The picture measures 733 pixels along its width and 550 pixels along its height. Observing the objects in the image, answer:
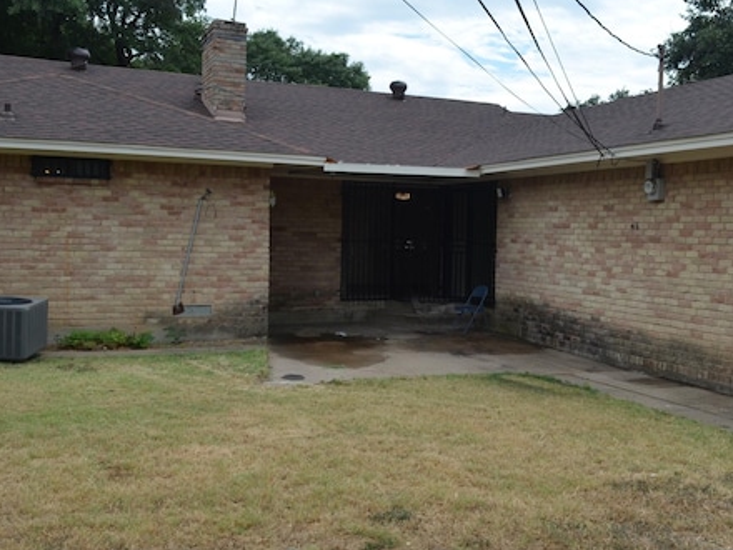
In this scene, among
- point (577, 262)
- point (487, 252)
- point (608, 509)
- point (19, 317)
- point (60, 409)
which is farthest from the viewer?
point (487, 252)

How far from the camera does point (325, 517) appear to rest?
4301 mm

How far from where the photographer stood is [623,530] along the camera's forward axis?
411 centimetres

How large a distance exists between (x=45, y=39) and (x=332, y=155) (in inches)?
681

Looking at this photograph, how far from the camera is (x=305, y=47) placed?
121 ft

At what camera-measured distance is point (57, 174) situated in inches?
398

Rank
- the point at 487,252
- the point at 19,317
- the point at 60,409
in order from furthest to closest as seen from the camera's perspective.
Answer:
the point at 487,252, the point at 19,317, the point at 60,409

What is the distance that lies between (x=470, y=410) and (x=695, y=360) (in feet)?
10.8

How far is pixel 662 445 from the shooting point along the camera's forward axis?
5.82 metres

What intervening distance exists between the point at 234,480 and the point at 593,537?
7.39 feet

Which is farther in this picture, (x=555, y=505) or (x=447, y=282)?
(x=447, y=282)

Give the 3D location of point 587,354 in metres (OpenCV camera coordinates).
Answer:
(3.11, 1.12, 10.40)

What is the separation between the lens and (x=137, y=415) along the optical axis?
21.4ft

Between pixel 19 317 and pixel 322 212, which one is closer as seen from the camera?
pixel 19 317

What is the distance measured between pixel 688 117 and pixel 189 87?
8769 mm

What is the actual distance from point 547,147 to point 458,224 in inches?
148

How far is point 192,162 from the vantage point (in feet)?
34.5

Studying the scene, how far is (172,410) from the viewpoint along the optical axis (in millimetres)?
6762

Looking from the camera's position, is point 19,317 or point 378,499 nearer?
point 378,499

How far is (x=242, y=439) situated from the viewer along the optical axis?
19.3ft

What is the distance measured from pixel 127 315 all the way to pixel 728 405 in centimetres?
762

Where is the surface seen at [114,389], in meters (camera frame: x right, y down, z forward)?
(-2.48, 1.13, 7.62)

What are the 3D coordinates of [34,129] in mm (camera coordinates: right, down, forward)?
(-4112, -1813, 9619)
